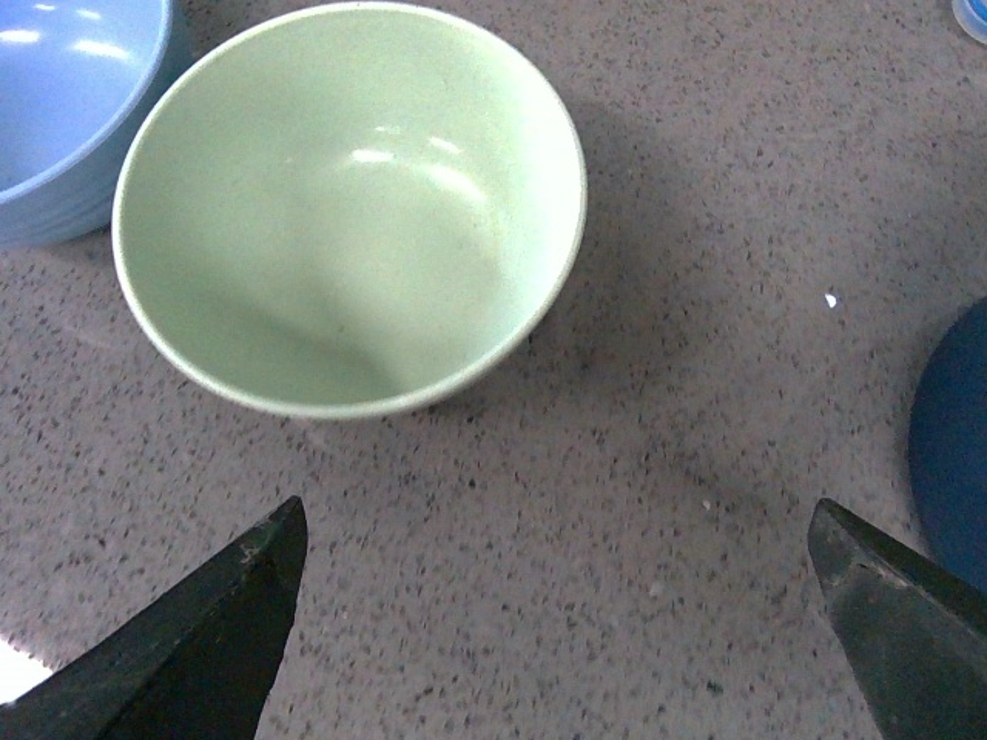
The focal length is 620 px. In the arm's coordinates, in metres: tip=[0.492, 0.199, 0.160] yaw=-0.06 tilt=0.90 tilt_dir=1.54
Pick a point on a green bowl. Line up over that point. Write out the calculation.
Green bowl: pixel (347, 202)
Spot straight below the gripper: (530, 564)
Gap right in the image ≈ -0.067 m
Gap up in the image ≈ 0.129 m
Image right, in the arm's axes = (cos(yaw), sin(yaw)) = (cos(-0.06), sin(-0.06)) = (0.998, -0.060)
Image up, in the arm's axes = (-sin(yaw), cos(yaw)) = (0.060, 0.998)
Move = gap right · image right + gap up · image up = -0.067 · (0.998, -0.060) + 0.129 · (0.060, 0.998) = (-0.059, 0.133) m
Target = tip + move = (0.492, 0.199) + (-0.059, 0.133) = (0.433, 0.332) m
Length of the move = √((-0.059)² + 0.133²) = 0.145 m
Lined up to begin with (within 0.02 m)? 0.145 ≥ 0.02, so no
